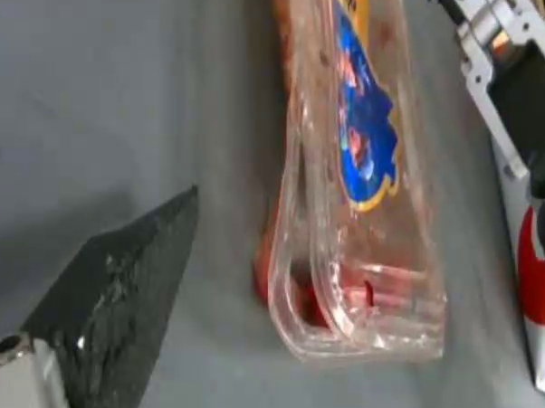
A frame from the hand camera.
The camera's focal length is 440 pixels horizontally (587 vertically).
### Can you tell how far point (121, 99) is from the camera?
About 13.9 centimetres from the camera.

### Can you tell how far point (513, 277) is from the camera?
About 38.8 centimetres from the camera.

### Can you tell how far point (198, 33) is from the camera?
About 16.9 centimetres from the camera.

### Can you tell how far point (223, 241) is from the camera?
About 15.3 centimetres from the camera.

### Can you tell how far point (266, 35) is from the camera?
About 19.9 centimetres from the camera.

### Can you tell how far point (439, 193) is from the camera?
About 30.2 centimetres from the camera.

